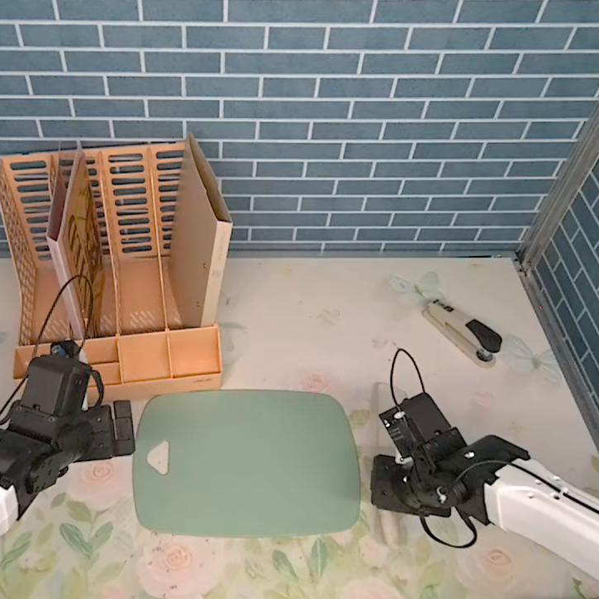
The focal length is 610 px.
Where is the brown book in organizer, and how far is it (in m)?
(74, 223), 0.898 m
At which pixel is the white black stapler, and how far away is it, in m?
(481, 342), 1.053 m
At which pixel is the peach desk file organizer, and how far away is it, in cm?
(121, 258), 120.6 cm
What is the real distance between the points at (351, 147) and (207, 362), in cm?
45.4
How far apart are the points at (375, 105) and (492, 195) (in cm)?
33.0
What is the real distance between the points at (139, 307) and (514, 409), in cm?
68.0
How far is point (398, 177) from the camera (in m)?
1.130
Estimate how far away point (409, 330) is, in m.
1.131
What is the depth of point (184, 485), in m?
0.920
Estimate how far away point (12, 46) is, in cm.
93.7
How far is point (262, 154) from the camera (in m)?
1.086
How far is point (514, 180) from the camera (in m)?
1.144
